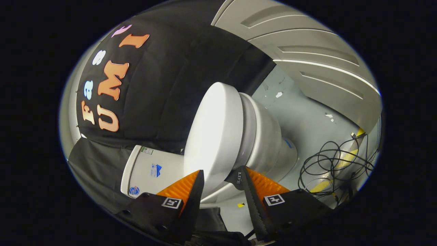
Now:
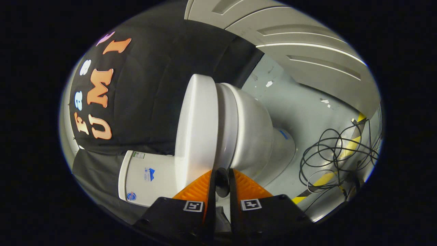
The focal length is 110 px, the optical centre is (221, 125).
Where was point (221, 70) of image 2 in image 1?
[233, 76]
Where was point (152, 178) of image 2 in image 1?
[158, 174]
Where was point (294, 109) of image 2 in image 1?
[300, 120]
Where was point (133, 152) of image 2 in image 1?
[141, 147]
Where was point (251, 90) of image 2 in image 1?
[261, 98]
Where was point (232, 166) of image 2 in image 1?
[246, 166]
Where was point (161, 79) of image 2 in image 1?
[176, 80]
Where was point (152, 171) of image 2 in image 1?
[159, 167]
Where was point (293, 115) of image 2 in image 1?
[298, 126]
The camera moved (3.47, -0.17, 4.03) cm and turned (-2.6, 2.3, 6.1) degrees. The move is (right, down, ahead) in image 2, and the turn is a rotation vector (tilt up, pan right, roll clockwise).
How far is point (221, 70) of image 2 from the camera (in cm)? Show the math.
In image 1: (233, 76)
Lens distortion: too large to triangulate
Depth by eye ≈ 101.0 cm
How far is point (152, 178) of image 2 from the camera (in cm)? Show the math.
In image 1: (158, 174)
Lens distortion: too large to triangulate
Depth by eye ≈ 39.5 cm
